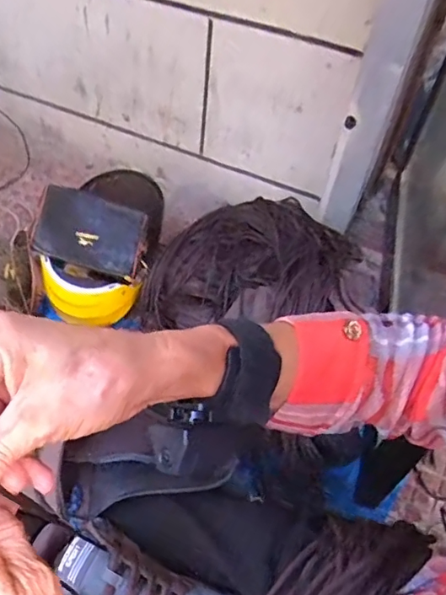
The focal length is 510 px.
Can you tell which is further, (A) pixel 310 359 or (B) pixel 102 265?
(B) pixel 102 265

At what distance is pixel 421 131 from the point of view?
153.0 cm

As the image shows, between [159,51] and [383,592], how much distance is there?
49.12 inches

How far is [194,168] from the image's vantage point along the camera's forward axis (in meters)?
1.50

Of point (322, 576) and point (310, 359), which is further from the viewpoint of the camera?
point (322, 576)

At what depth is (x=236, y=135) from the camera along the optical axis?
1369mm

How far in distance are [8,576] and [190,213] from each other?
1487 mm

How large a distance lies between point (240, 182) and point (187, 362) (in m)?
1.27

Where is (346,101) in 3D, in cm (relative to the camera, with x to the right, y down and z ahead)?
(25.3, -38.7, 123.1)

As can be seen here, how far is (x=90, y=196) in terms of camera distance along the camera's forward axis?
109.9 cm

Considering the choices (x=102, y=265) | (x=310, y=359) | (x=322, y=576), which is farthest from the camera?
(x=102, y=265)

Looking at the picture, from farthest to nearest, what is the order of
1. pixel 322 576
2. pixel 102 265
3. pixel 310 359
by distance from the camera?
pixel 102 265 > pixel 322 576 > pixel 310 359

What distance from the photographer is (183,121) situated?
139.5 cm

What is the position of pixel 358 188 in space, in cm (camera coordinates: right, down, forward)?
(32.4, -24.0, 137.8)

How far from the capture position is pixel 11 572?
0.634 ft

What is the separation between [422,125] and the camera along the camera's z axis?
153.9 cm

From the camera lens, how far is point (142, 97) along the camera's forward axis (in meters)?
1.41

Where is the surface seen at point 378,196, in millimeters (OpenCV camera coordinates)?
(441, -261, 1637)

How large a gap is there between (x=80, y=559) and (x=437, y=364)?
33.7 centimetres

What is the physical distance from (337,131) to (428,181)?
506mm

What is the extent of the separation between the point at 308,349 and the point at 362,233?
1.17m

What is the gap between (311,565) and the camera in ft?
1.37
